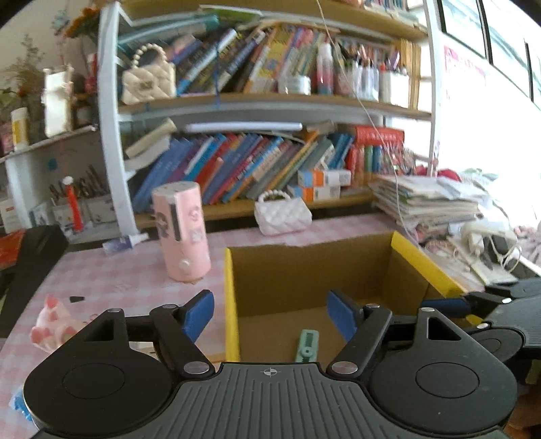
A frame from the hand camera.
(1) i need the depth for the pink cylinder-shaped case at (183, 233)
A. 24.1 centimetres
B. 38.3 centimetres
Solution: B.
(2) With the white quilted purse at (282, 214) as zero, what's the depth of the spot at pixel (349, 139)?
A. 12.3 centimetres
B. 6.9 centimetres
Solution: A.
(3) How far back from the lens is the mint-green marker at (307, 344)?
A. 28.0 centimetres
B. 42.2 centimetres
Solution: A.
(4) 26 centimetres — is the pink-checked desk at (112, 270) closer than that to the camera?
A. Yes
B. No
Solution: B.
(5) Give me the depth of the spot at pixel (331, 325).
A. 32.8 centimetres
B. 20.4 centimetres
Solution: A.
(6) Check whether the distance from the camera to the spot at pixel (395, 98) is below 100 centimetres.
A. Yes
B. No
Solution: A.
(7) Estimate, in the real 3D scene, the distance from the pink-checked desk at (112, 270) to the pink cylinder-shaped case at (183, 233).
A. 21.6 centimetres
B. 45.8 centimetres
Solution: A.
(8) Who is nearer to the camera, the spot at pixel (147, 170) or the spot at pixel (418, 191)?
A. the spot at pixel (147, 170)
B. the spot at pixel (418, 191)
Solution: B.
